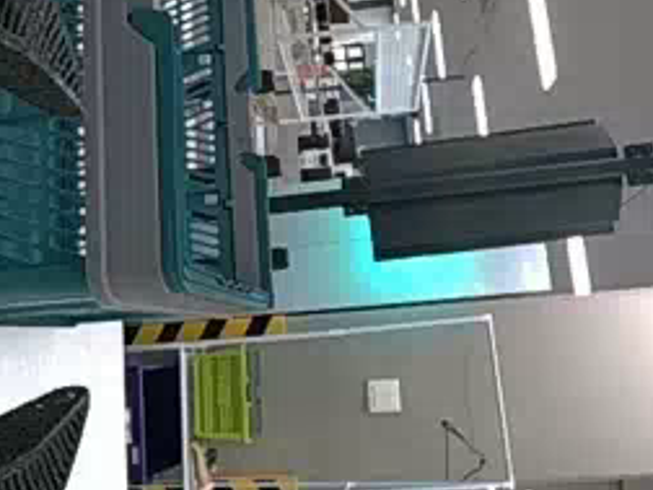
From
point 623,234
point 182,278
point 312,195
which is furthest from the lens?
point 623,234

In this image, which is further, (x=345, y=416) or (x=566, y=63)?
(x=566, y=63)

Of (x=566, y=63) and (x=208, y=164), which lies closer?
(x=208, y=164)

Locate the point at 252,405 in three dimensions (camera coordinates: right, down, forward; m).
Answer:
(-0.289, 0.624, 2.170)

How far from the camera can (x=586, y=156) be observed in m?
1.57

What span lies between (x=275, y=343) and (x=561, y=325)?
44.25 inches

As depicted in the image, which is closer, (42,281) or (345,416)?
(42,281)

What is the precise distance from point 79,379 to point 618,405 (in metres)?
2.05

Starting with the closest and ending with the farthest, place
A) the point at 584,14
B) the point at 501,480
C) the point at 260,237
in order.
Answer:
1. the point at 260,237
2. the point at 501,480
3. the point at 584,14

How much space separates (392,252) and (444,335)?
692 millimetres

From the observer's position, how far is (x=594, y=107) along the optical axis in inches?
146.09

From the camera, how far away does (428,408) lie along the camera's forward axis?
2.20 meters

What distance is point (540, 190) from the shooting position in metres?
1.60

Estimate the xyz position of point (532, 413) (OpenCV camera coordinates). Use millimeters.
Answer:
(779, 640, 2152)

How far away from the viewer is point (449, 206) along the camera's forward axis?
1612 millimetres

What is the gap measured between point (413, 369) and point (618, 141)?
2152 mm

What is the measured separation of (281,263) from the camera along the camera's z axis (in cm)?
180.2

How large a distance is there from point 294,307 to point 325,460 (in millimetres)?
622

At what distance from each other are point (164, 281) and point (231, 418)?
69.10 inches

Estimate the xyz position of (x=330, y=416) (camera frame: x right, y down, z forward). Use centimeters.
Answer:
(1.3, 68.2, 223.9)

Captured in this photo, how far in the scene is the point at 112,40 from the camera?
0.34m

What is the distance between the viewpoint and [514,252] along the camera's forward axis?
2.34 m

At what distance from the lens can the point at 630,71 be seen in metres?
3.21
